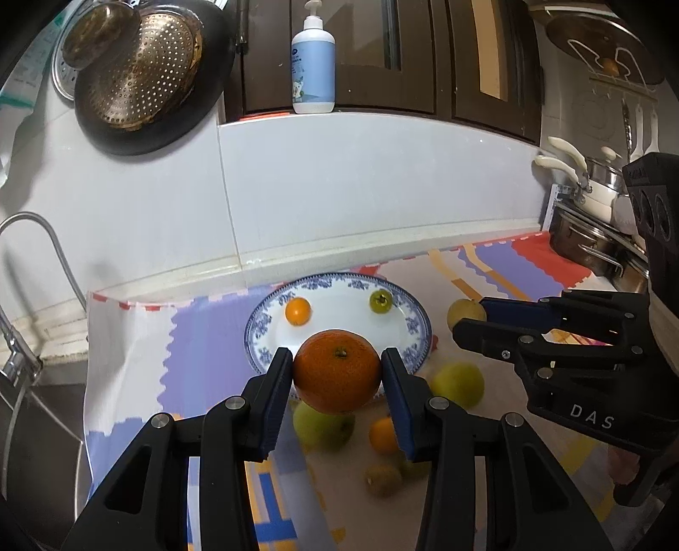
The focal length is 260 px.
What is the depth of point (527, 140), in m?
0.460
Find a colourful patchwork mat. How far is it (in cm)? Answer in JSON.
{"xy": [204, 331], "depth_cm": 31.0}
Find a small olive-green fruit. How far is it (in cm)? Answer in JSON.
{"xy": [381, 301], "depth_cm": 32.3}
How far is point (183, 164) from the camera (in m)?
0.262
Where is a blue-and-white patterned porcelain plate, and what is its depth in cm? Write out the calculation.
Position in the image: (408, 314)
Edge pixels: (247, 322), (429, 322)
Apparent size = 429 - 247 = 182 px
Real size: about 22.3 cm
Distance from the camera = focal length * real size / apparent size = 260 * 22.3 / 182 = 31.9 cm
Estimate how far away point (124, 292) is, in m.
0.311
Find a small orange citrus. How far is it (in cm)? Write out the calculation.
Position in the image: (298, 310)
Edge pixels: (298, 296), (298, 326)
Apparent size = 326 - 296 = 30 px
Real size: about 3.6 cm
Distance from the camera = focal length * real size / apparent size = 260 * 3.6 / 30 = 31.2 cm
